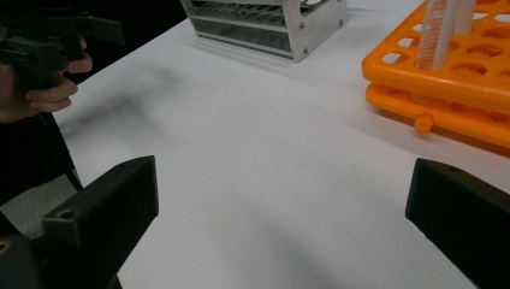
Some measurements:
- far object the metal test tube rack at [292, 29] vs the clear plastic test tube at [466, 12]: The metal test tube rack
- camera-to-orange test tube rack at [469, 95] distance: 152mm
